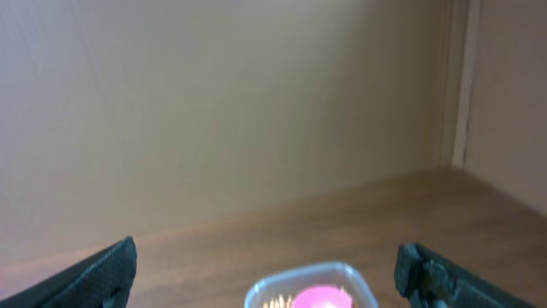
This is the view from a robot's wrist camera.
tool tip to the pink scoop (millimeters): 327
